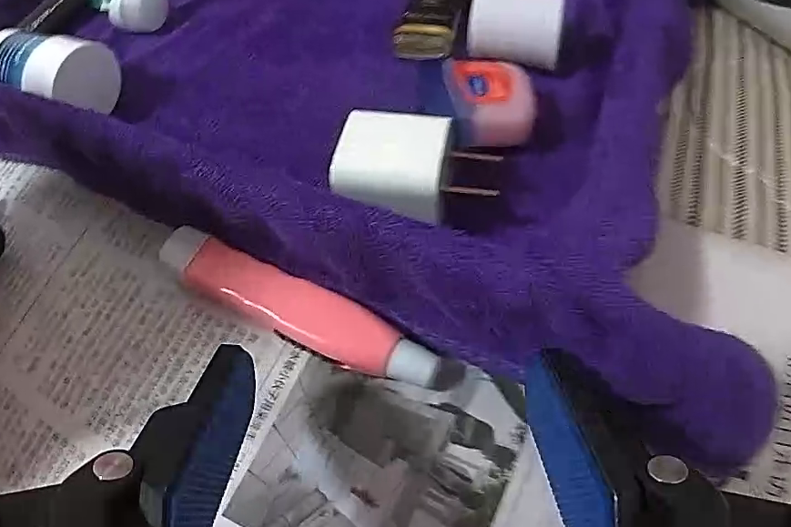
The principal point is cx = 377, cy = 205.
in camera coordinates (x right, y down, z forward), what is the position of the pink tube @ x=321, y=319? use centimetres.
(-1.8, 2.7, 14.0)
